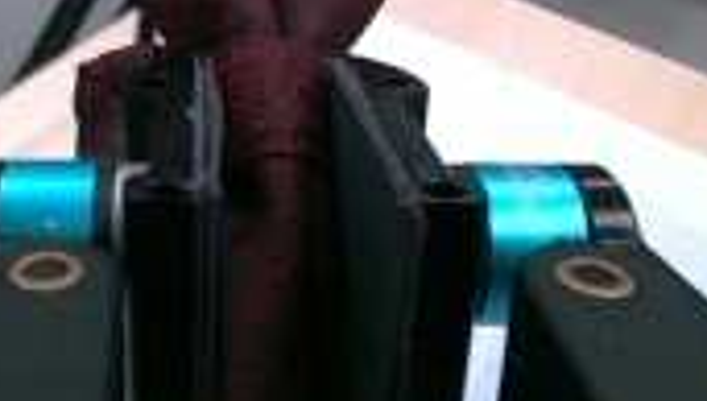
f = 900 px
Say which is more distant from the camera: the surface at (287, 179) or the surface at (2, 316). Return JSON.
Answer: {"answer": "surface at (287, 179)"}
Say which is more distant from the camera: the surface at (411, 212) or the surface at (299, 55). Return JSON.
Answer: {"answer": "surface at (299, 55)"}
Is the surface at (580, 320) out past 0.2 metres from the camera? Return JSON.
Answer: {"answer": false}
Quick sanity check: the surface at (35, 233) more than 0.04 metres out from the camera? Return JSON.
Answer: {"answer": true}
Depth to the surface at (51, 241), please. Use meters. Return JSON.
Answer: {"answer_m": 0.073}
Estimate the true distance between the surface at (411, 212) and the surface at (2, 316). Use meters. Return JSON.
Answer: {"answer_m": 0.035}
